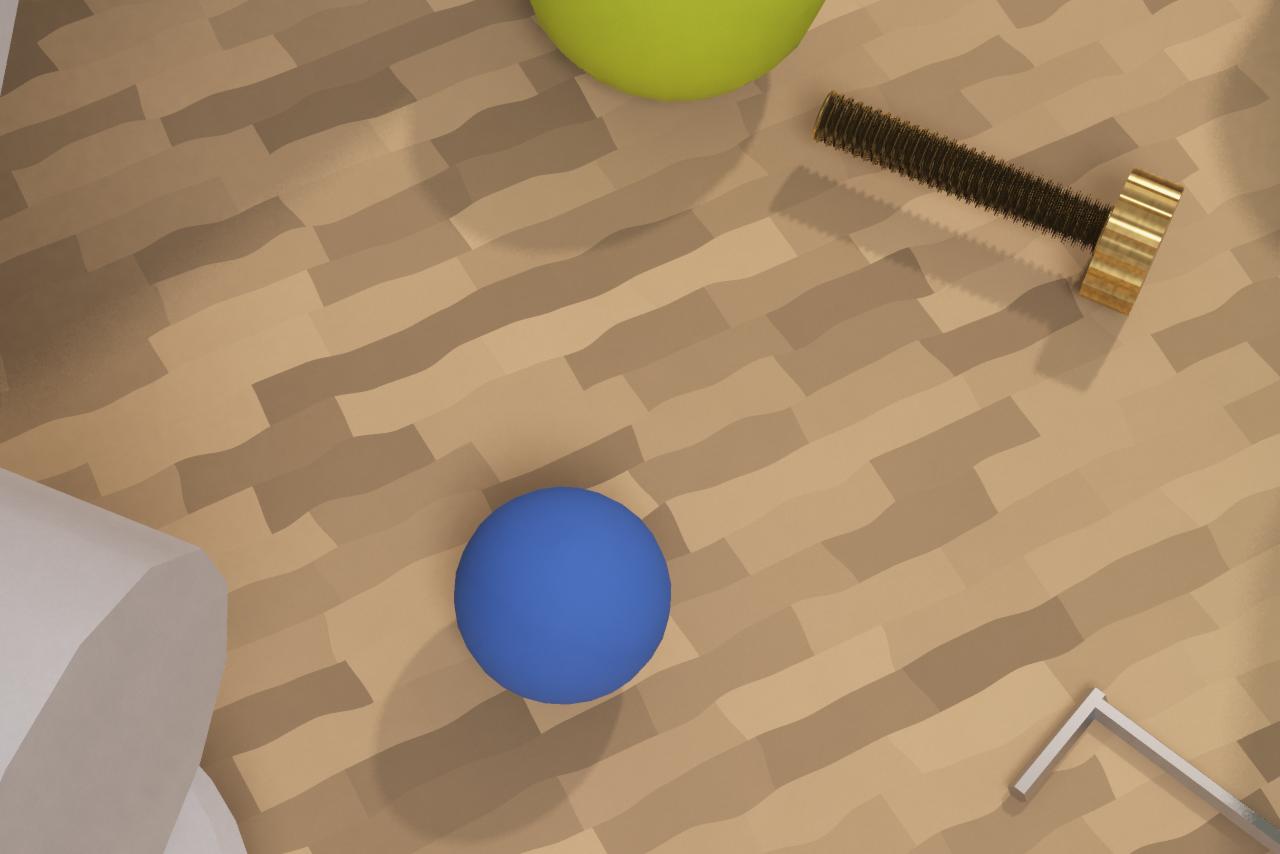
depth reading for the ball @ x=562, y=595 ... 42 cm
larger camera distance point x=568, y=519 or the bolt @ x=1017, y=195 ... the bolt @ x=1017, y=195
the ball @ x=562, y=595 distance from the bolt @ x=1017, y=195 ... 14 cm
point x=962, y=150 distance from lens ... 50 cm
